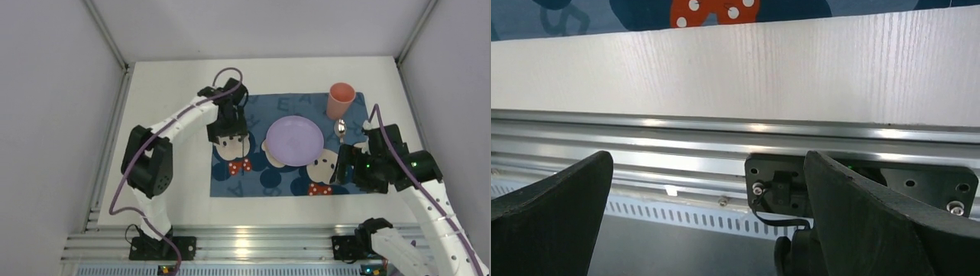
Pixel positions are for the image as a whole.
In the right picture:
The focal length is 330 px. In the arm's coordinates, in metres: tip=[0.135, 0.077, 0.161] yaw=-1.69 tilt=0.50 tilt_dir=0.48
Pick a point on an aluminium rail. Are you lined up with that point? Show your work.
Aluminium rail: at (699, 131)
Where the gripper would land: (762, 56)
Gap right in the image ≈ -0.061 m
Gap up in the image ≈ -0.089 m
Image right, in the arm's axes = (cos(yaw), sin(yaw)) = (cos(-1.69), sin(-1.69)) = (-0.119, -0.993)
Image up, in the arm's axes = (-sin(yaw), cos(yaw)) = (0.993, -0.119)
Move = gap right × image right + gap up × image up = -0.061 × (-0.119, -0.993) + (-0.089) × (0.993, -0.119) = (-0.081, 0.071) m
Target = tip + move = (0.135, 0.077) + (-0.081, 0.071) = (0.054, 0.148) m
Length of the move = √((-0.081)² + 0.071²) = 0.108 m
Lined up (within 0.02 m)? 0.108 ≥ 0.02, so no
